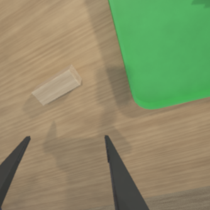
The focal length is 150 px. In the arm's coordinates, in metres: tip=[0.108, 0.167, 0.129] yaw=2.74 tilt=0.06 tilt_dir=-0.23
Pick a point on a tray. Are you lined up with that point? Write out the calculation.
Tray: at (180, 33)
Going straight down, the gripper lands at: (77, 93)
Gap right in the image ≈ 0.136 m
Gap up in the image ≈ 0.092 m
Image right, in the arm's axes = (cos(yaw), sin(yaw)) = (cos(2.74), sin(2.74)) = (-0.920, 0.391)
Image up, in the arm's axes = (-sin(yaw), cos(yaw)) = (-0.391, -0.920)
Move = gap right × image right + gap up × image up = 0.136 × (-0.920, 0.391) + 0.092 × (-0.391, -0.920) = (-0.161, -0.031) m
New position = tip + move = (0.108, 0.167) + (-0.161, -0.031) = (-0.053, 0.136) m
Distance to move = √((-0.161)² + (-0.031)²) = 0.164 m
Lined up (within 0.02 m)? 0.164 ≥ 0.02, so no
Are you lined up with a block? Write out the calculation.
Block: at (57, 85)
Going straight down, the gripper lands at: (77, 93)
Gap right in the image ≈ -0.024 m
Gap up in the image ≈ 0.027 m
Image right, in the arm's axes = (cos(yaw), sin(yaw)) = (cos(2.74), sin(2.74)) = (-0.920, 0.391)
Image up, in the arm's axes = (-sin(yaw), cos(yaw)) = (-0.391, -0.920)
Move = gap right × image right + gap up × image up = -0.024 × (-0.920, 0.391) + 0.027 × (-0.391, -0.920) = (0.012, -0.034) m
New position = tip + move = (0.108, 0.167) + (0.012, -0.034) = (0.120, 0.133) m
Distance to move = √(0.012² + (-0.034)²) = 0.036 m
Lined up (within 0.02 m)? 0.036 ≥ 0.02, so no
